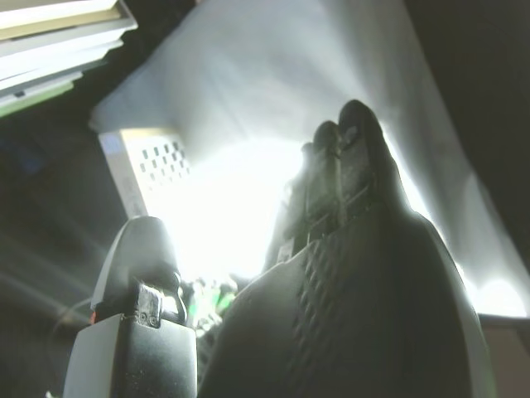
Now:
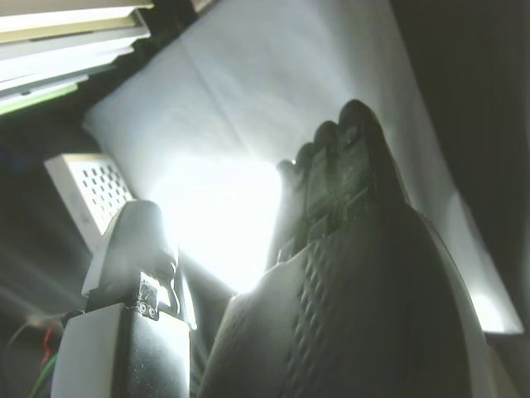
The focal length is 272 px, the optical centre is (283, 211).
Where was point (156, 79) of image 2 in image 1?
[154, 71]
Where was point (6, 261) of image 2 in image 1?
[28, 258]
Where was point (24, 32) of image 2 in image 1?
[5, 32]
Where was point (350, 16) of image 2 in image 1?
out of view
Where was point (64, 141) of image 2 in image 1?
[73, 140]
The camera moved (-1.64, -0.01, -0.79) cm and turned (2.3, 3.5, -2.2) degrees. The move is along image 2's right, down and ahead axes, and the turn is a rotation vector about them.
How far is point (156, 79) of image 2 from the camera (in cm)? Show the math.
Match in image 1: (154, 71)
Lens distortion: small
Without the rotation = (154, 71) rotated by (-2.3, -3.5, 2.2) degrees = (141, 75)
Disparity in x = 141 - 156 = -15 px
Pixels from centre = 141 - 283 = -142 px
Depth = (focal length · move right - pixels from centre · move ahead) / disparity = (272 · (-1.64) - (-142) · (-0.79)) / (-15) = (-446.08 - 112.18) / (-15) = -558.26 / (-15) = 37.2 cm
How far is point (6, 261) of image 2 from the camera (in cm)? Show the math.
Match in image 1: (28, 258)
Lens distortion: too large to triangulate
Estimated depth ≈ 56.8 cm
